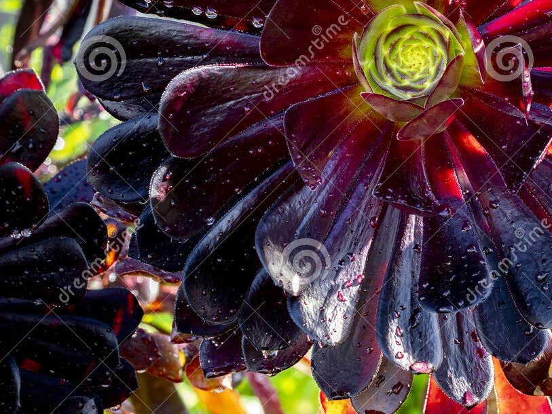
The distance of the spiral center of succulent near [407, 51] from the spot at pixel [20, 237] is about 14.0 cm.
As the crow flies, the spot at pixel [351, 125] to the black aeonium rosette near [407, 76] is 2.2 cm.
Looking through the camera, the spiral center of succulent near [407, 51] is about 39.7 cm away.
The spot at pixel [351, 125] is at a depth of 40.4 cm.
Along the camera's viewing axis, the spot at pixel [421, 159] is 40.2 cm out.
